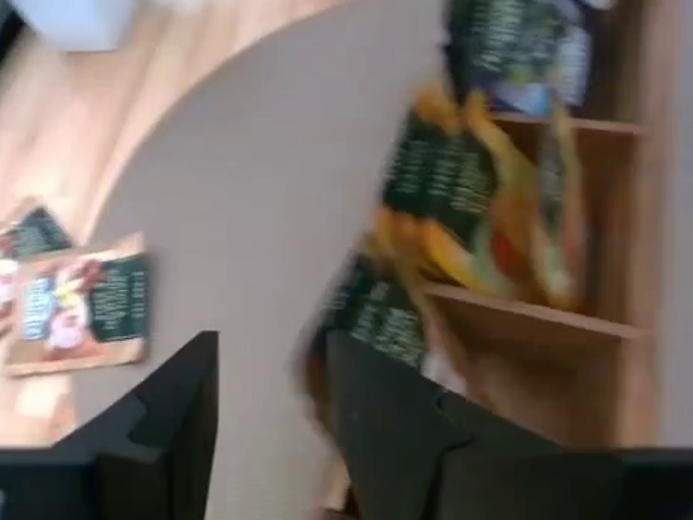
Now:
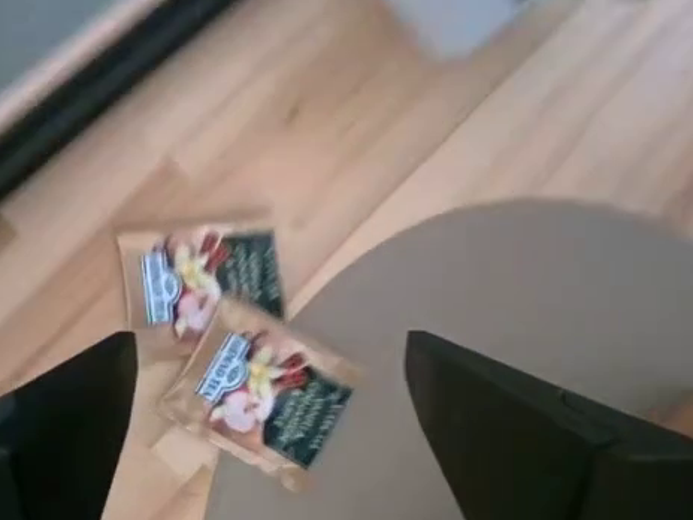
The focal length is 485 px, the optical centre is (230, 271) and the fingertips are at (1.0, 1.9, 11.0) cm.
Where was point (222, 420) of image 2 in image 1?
[55, 348]
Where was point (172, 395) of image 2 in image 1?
[10, 357]
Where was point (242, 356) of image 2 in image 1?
[46, 290]
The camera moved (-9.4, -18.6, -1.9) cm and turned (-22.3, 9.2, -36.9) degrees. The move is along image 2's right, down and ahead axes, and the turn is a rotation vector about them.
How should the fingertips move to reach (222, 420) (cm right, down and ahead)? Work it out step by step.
Same point in image 1: (55, 348)
Lens distortion: small
Corrected for the turn = (55, 348) rotated by (22.3, -9.2, 36.9) degrees = (2, 0)
Shift in y = 0 - 420 = -420 px
Pixels from centre = 0 - 271 = -271 px
Depth = (focal length * move down - pixels from centre * move ahead) / shift = (485 * (-18.6) - (-271) * (-1.9)) / (-420) = (-9021 - 514.9) / (-420) = -9535.9 / (-420) = 22.7 cm
Right of the camera = (x - centre x) * depth / focal length = (222 - 230) * 22.7 / 485 = -0.4 cm
Down from the camera = (y - centre y) * depth / focal length = (420 - 271) * 22.7 / 485 = 7.0 cm
Offset = (right, down, depth) - fingertips = (-0.4, 7.0, 22.7) - (1.0, 1.9, 11.0) = (-1.4, 5.1, 11.7) cm
If I closed now, would that point be between the fingertips? no
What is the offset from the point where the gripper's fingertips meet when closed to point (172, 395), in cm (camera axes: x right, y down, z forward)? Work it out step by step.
Same point in image 1: (10, 357)
Lens distortion: small
Corrected for the turn = (10, 357) rotated by (22.3, -9.2, 36.9) degrees = (-51, -27)
Shift in y = -27 - 395 = -422 px
Pixels from centre = -27 - 271 = -298 px
Depth = (focal length * move down - pixels from centre * move ahead) / shift = (485 * (-18.6) - (-298) * (-1.9)) / (-422) = (-9021 - 566.2) / (-422) = -9587.2 / (-422) = 22.7 cm
Right of the camera = (x - centre x) * depth / focal length = (172 - 230) * 22.7 / 485 = -2.7 cm
Down from the camera = (y - centre y) * depth / focal length = (395 - 271) * 22.7 / 485 = 5.8 cm
Offset = (right, down, depth) - fingertips = (-2.7, 5.8, 22.7) - (1.0, 1.9, 11.0) = (-3.7, 3.9, 11.7) cm
If I closed now, would that point be between the fingertips? no
